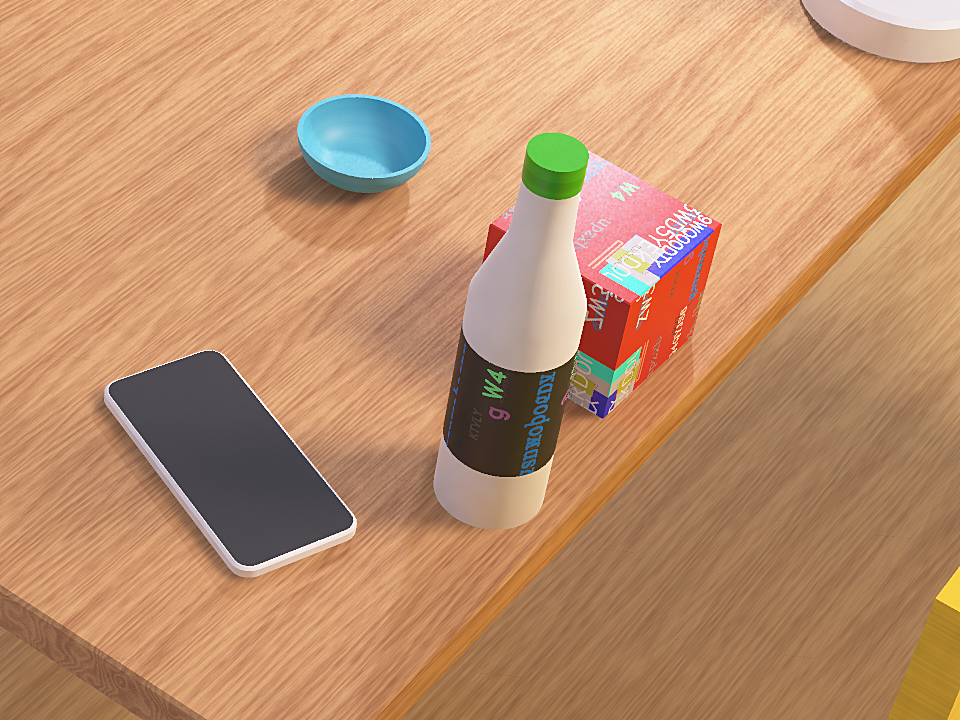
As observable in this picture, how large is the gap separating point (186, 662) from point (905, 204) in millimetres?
1807

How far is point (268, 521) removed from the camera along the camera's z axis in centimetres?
129.3

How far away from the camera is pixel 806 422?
8.513 ft

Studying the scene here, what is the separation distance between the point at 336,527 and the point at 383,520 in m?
0.031

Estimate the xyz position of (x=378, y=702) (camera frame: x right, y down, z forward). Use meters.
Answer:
(-0.050, 0.168, 1.227)

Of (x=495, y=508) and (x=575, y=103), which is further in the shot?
(x=575, y=103)

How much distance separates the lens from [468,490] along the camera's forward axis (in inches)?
51.48

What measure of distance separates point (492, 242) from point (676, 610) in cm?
106.1

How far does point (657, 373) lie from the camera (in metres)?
1.430

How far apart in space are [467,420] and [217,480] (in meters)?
0.138

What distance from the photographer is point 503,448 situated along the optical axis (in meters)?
1.281

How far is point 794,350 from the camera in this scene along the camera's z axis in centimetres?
267.5

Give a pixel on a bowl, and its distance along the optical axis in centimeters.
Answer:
(363, 142), 154.0 centimeters

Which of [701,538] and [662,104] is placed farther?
[701,538]

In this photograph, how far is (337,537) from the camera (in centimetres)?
129.4

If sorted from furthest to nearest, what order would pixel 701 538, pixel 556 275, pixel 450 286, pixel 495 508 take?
1. pixel 701 538
2. pixel 450 286
3. pixel 495 508
4. pixel 556 275

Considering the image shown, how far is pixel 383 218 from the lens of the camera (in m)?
1.497

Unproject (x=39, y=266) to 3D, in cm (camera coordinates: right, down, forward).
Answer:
(-25.0, -5.3, 142.3)
